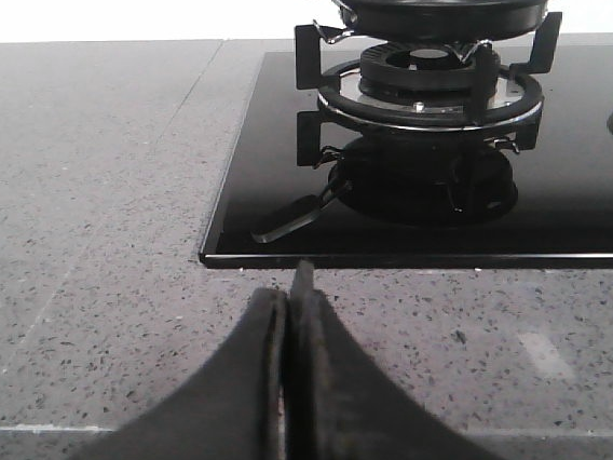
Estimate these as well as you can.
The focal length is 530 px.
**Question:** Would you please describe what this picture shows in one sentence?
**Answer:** A black gas stove with a dark pan on its burner sits on a grey speckled countertop, with a blurry dark gripper at the bottom of the view.

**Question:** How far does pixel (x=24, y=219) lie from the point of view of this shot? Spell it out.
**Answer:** eleven inches

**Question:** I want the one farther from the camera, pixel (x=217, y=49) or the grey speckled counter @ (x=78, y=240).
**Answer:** pixel (x=217, y=49)

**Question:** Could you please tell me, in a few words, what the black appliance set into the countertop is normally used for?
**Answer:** Cooking food

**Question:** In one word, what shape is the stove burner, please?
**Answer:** Round

